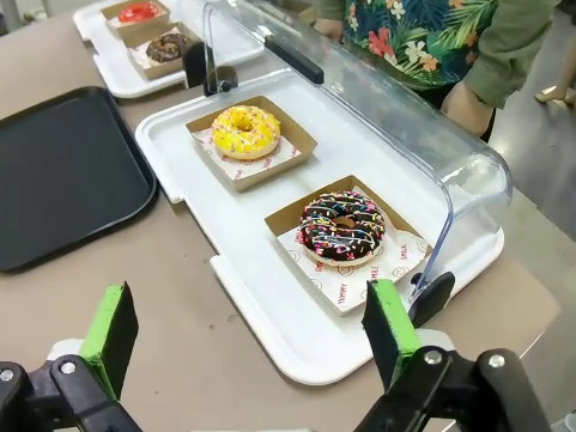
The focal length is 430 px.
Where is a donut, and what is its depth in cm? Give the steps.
Pixel: (333, 242)
Endpoints: (302, 215), (381, 241)
Size in the image = sqrt((381 - 302)^2 + (241 - 215)^2) = 83 px
Actual size: about 9.0 cm
Distance from the camera = focal length * actual size / size in the image = 430 * 9.0 / 83 = 46.6 cm
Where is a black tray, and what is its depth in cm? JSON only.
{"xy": [62, 172], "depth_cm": 57.7}
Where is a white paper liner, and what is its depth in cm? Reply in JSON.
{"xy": [402, 250], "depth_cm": 44.3}
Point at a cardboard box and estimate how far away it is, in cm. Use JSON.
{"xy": [137, 41], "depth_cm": 85.2}
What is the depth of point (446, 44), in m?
0.67
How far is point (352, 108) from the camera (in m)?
0.37
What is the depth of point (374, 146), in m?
0.59
